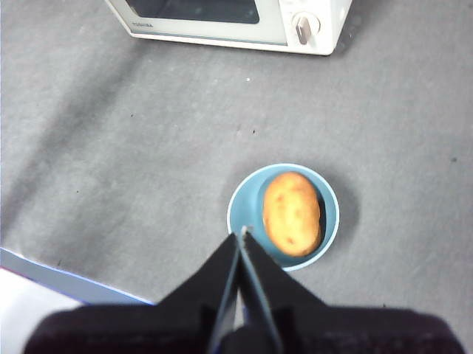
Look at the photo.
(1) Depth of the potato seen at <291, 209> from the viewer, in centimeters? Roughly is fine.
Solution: 35 centimeters.
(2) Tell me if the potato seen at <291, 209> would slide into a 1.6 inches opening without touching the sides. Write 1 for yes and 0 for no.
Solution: 0
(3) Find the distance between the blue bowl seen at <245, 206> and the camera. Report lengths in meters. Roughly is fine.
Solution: 0.40 meters.
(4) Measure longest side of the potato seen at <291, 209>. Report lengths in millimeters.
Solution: 93 millimeters.
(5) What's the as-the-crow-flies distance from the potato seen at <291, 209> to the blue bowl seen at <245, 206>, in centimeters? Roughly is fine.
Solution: 7 centimeters.
